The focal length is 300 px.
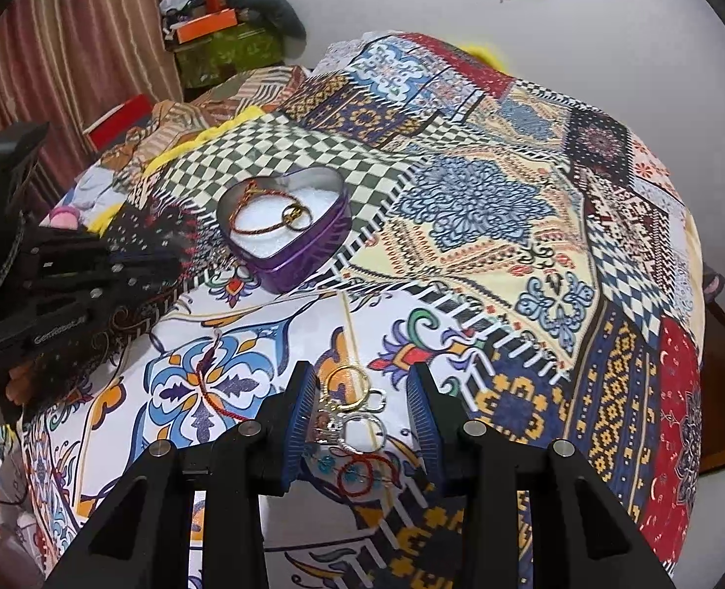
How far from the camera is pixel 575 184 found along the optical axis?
0.876 ft

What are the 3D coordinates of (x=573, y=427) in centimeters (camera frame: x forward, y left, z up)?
(12.5, -11.5, -7.2)

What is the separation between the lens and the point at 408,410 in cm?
12.3

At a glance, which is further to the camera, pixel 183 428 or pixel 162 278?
pixel 162 278

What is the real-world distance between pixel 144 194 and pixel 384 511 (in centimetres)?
40.0

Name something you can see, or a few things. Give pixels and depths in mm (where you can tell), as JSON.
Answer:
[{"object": "purple heart-shaped tin", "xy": [313, 262], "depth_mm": 200}, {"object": "grey plush", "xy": [273, 8]}, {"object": "red cord bracelet", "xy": [264, 217]}, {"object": "red thread", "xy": [223, 411]}]

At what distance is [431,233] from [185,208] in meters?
0.22

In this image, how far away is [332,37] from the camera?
110.4cm

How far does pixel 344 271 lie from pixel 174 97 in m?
1.81

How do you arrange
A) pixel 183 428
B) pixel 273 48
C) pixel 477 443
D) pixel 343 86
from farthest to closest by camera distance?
pixel 273 48 > pixel 343 86 > pixel 183 428 > pixel 477 443

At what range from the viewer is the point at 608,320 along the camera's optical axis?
155mm

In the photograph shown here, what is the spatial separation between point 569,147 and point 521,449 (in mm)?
573

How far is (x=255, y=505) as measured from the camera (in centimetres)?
5.1

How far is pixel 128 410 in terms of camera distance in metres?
0.11

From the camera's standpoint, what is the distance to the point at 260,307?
185 millimetres

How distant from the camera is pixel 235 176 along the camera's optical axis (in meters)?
0.26

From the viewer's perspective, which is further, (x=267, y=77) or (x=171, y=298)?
(x=267, y=77)

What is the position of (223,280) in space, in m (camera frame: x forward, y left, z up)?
(0.208, 0.102, 0.011)
